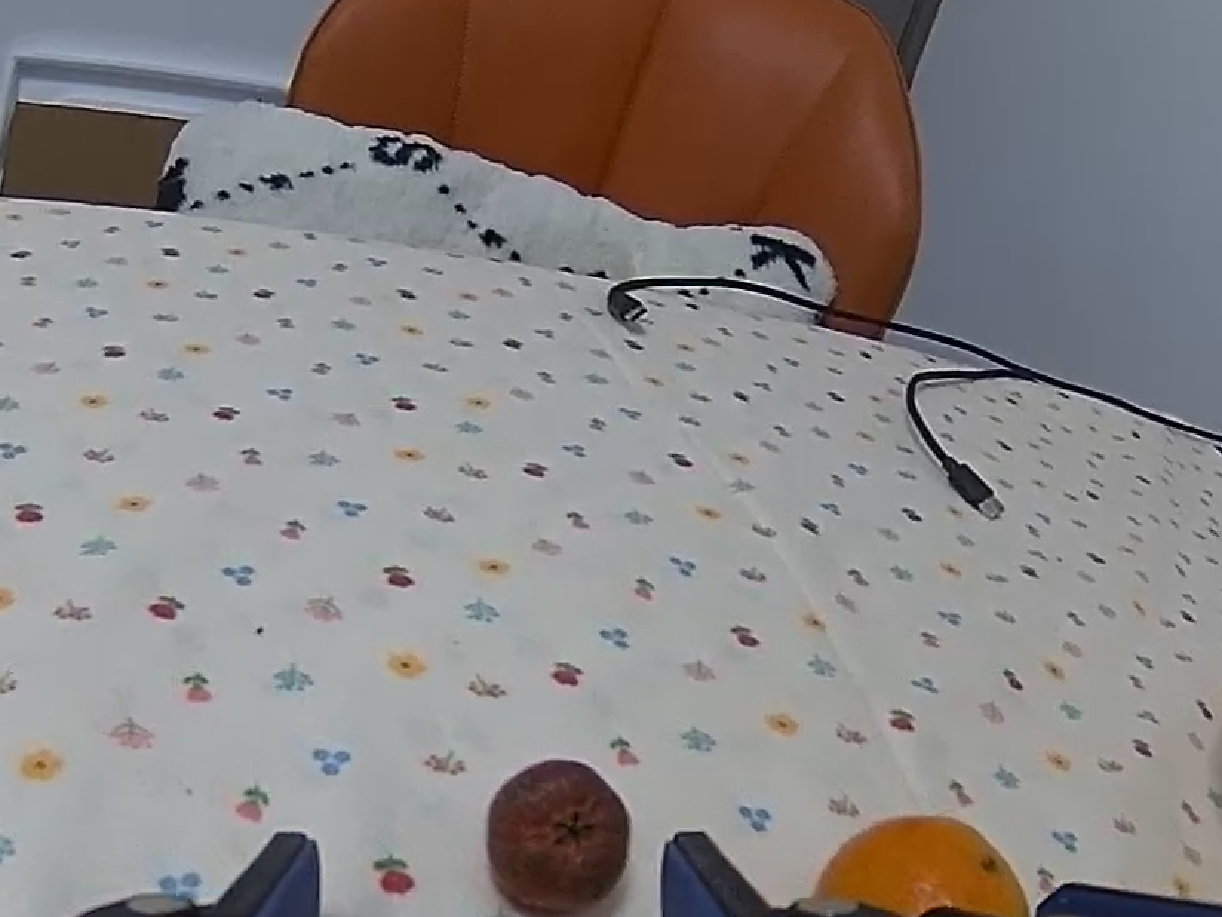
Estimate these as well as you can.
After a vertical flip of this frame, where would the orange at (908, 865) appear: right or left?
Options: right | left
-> right
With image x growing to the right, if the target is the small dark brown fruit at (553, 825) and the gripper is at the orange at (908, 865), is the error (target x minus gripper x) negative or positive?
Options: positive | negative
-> negative
